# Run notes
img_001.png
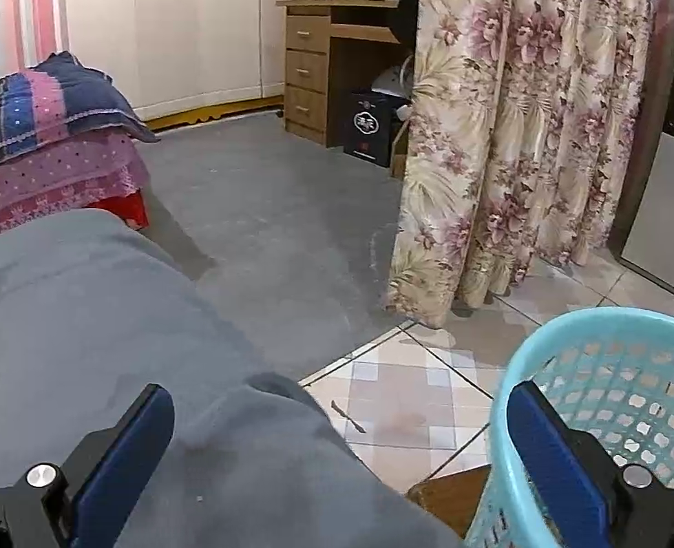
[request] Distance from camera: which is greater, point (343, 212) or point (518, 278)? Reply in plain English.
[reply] point (343, 212)
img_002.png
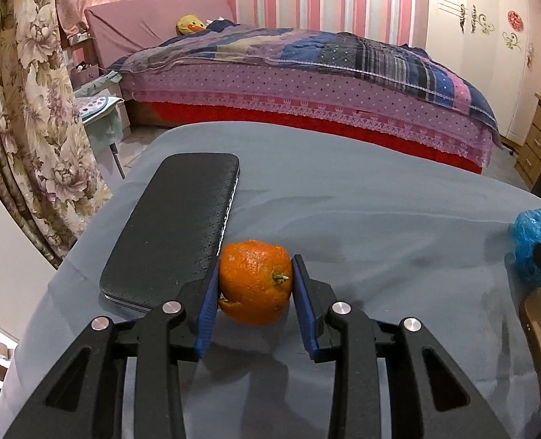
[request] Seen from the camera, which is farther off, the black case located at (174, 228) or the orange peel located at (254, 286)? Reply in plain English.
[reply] Probably the black case.
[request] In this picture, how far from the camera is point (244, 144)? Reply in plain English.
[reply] 9.8 inches.
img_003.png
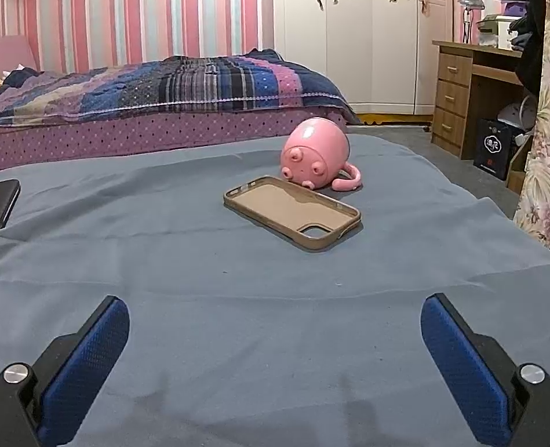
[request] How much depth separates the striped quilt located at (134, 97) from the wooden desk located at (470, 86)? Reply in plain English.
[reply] 24.7 inches, approximately.
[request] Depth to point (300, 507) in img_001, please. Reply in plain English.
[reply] 6.4 inches from the camera.
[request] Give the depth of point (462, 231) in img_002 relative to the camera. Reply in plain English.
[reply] That's 6.4 inches.
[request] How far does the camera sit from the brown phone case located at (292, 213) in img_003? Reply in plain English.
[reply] Close to 14.7 inches.
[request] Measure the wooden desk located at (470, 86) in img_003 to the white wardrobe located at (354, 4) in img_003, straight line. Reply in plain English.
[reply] Approximately 44.6 inches.
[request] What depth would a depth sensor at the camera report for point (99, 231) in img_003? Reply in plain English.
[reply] It's 13.5 inches away.
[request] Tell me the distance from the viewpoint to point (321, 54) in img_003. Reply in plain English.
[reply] Looks like 97.2 inches.
